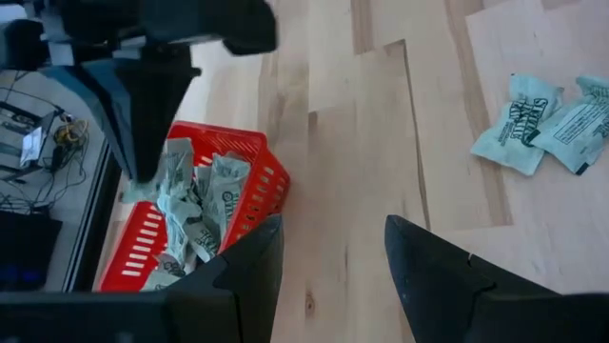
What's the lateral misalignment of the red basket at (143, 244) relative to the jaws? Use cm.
14.8 cm left

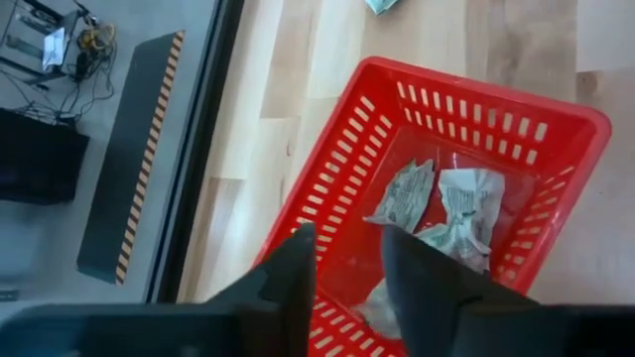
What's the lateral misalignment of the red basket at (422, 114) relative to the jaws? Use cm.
4.8 cm right

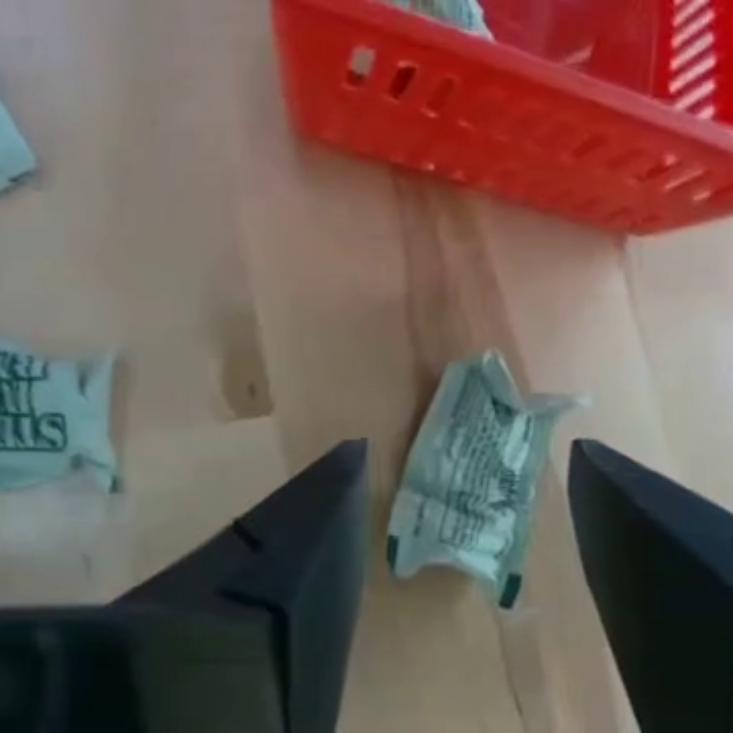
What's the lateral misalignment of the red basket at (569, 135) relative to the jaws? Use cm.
1.5 cm right

